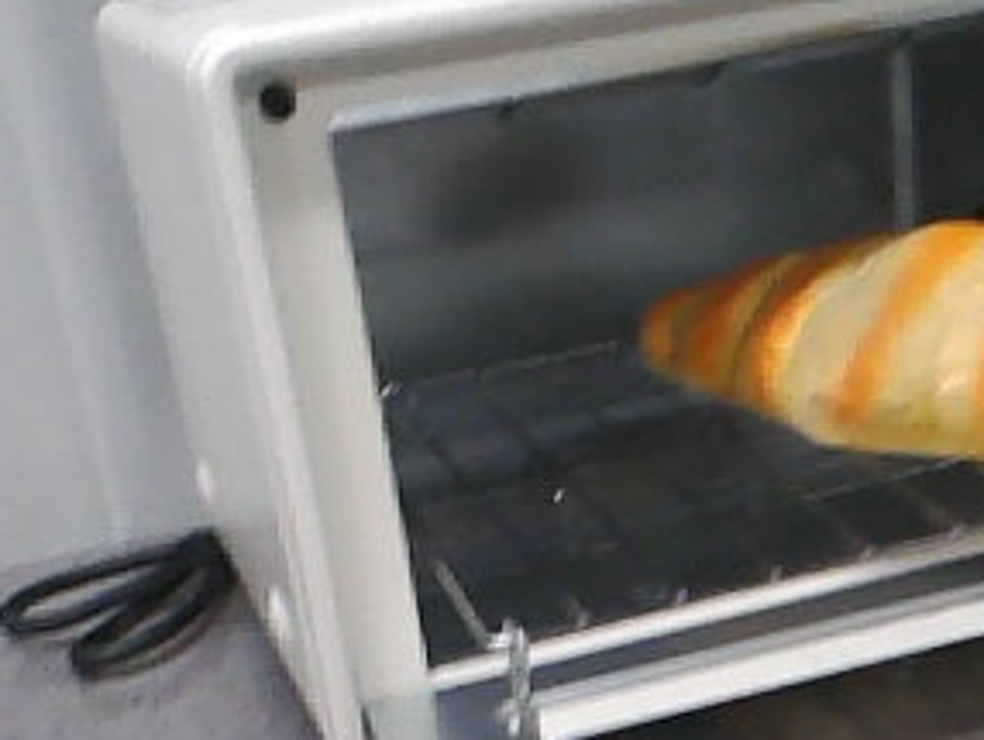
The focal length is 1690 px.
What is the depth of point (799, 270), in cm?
44.6
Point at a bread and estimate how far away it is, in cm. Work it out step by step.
Pixel: (920, 342)
Edge pixels: (917, 453), (925, 226)
Span in the image = √((925 − 917)² + (453 − 226)²) = 227 px
True span ≈ 5.7 cm
Depth = focal length × true span / span in the image = 1690 × 5.7 / 227 = 42.4 cm
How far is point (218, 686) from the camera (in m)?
0.532
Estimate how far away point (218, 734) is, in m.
0.503
